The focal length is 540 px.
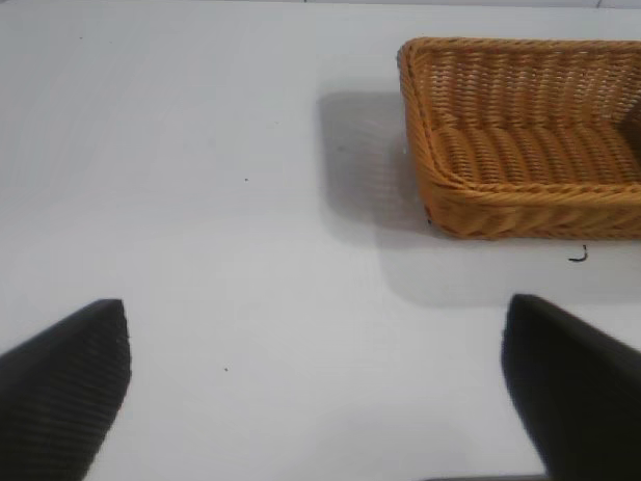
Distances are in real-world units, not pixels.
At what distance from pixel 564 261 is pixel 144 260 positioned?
345 millimetres

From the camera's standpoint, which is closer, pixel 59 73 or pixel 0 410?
pixel 0 410

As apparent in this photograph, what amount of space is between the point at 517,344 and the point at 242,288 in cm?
32.0

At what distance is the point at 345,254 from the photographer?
0.444 meters

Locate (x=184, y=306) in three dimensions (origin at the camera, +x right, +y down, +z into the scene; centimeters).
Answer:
(-10.3, 5.0, 40.9)

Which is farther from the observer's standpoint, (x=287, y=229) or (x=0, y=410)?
(x=287, y=229)

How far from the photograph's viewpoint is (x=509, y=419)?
373mm

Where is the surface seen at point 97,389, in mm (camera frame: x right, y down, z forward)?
(-45, 30, 109)

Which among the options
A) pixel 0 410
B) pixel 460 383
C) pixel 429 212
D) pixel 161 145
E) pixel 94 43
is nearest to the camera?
pixel 0 410

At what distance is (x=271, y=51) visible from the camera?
60.0 centimetres

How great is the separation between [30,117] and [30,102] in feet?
0.078

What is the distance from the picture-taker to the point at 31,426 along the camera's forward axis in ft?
0.283

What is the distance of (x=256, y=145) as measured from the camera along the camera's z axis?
51.1cm

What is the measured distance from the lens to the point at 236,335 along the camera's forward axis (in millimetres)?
397

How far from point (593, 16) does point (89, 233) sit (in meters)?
0.648

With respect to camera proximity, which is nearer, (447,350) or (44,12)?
(447,350)

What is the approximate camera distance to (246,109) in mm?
542

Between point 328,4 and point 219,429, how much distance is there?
0.522 metres

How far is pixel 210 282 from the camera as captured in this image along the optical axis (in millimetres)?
422

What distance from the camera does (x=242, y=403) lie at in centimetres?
36.9

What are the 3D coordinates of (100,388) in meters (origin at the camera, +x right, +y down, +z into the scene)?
(-0.044, 0.030, 0.110)

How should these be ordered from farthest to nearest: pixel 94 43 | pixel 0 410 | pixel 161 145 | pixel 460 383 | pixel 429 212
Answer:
pixel 94 43 > pixel 161 145 > pixel 429 212 > pixel 460 383 > pixel 0 410

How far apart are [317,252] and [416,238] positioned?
8.6 centimetres
